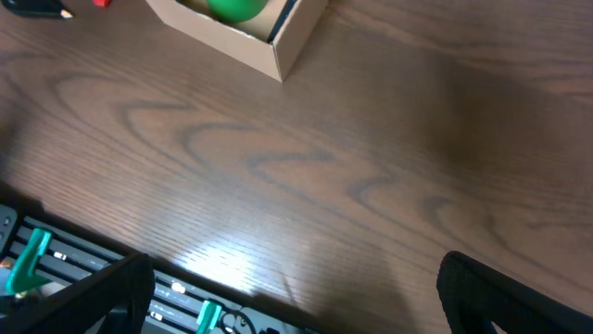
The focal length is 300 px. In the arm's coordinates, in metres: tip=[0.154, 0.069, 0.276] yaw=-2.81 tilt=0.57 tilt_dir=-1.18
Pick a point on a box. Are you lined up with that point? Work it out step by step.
Box: at (271, 57)
Where the gripper would land: (302, 226)
Error right in the picture ≈ -0.035 m
Error up in the picture ≈ 0.190 m
Picture right, in the arm's axes = (cos(yaw), sin(yaw)) = (cos(-2.81), sin(-2.81)) = (-0.946, -0.326)
Picture up, in the arm's axes = (-sin(yaw), cos(yaw)) = (0.326, -0.946)
Move = error right * picture right + error up * picture up = -0.035 * (-0.946, -0.326) + 0.190 * (0.326, -0.946) = (0.095, -0.168) m
Target = tip + move = (0.154, 0.069) + (0.095, -0.168) = (0.249, -0.099) m
Length of the move = sqrt(0.095^2 + (-0.168)^2) = 0.193 m
Lined up (within 0.02 m)? 0.193 >= 0.02, so no
